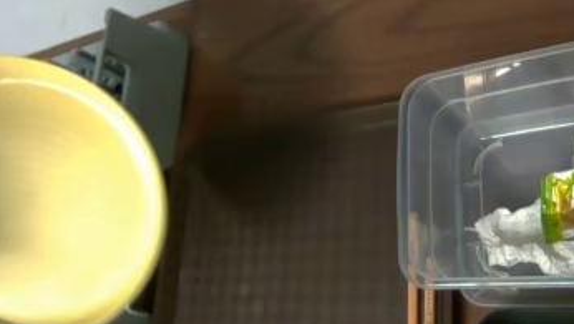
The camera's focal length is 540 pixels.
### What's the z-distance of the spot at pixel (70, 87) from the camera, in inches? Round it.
The camera sees the spot at pixel (70, 87) at a depth of 14 inches.

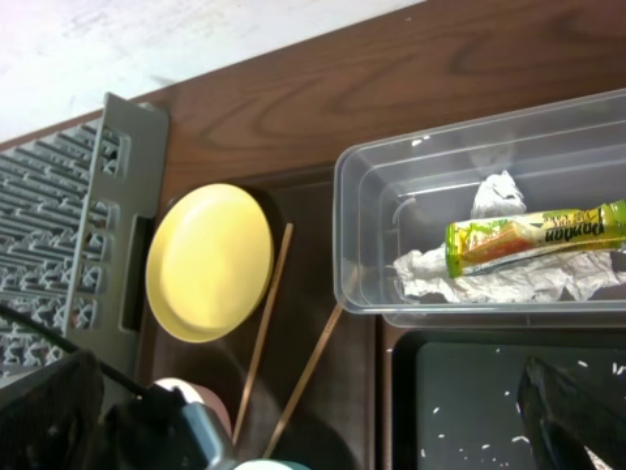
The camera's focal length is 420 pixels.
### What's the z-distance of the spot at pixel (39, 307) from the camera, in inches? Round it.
The camera sees the spot at pixel (39, 307) at a depth of 24 inches.

